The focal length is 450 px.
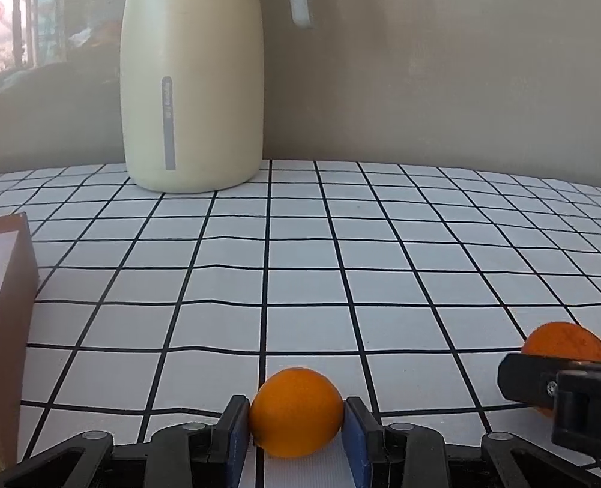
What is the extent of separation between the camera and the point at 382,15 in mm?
449

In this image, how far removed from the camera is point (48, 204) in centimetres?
36.7

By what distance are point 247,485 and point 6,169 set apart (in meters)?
0.548

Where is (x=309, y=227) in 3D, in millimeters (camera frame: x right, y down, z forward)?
(7, -12, 330)

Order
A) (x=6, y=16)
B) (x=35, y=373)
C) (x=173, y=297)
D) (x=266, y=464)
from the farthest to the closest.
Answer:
(x=6, y=16), (x=173, y=297), (x=35, y=373), (x=266, y=464)

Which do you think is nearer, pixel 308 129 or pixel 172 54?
pixel 172 54

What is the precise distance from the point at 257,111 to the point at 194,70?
78mm

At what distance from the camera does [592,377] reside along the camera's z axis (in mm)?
86

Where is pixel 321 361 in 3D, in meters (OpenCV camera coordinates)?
(0.010, 0.053, 0.201)

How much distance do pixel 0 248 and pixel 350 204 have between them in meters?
0.269

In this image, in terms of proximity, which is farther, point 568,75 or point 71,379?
point 568,75

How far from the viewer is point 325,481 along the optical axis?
0.141 m

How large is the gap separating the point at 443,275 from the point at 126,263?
20.5 centimetres

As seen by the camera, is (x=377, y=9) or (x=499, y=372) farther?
(x=377, y=9)

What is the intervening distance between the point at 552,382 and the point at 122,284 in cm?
23.0

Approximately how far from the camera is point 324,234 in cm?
32.2

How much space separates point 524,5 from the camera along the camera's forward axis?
17.24 inches

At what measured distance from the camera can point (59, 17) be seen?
42.7 centimetres

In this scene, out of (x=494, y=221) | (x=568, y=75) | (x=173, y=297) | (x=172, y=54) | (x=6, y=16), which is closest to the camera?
(x=173, y=297)

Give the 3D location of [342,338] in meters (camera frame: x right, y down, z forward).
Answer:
(0.021, 0.046, 0.217)

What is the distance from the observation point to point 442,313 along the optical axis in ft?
0.784

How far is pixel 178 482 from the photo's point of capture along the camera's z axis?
0.235 feet

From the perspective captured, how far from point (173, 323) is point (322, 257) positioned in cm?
10.9
